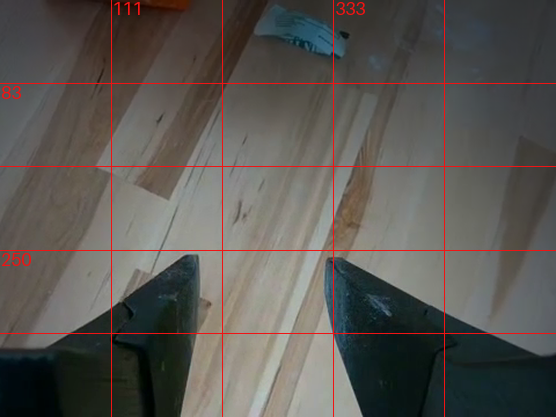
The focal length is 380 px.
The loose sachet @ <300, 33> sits 17.7 cm from the gripper's fingertips.
